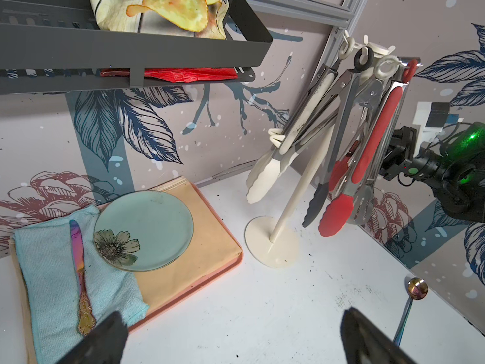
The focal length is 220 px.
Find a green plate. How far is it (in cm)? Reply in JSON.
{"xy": [144, 227], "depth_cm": 48.9}
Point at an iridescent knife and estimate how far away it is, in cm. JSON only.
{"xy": [85, 311], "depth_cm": 36.1}
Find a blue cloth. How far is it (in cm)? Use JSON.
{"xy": [43, 240], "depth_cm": 41.4}
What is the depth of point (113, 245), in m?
0.446
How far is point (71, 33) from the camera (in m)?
0.185
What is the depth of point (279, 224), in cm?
50.4
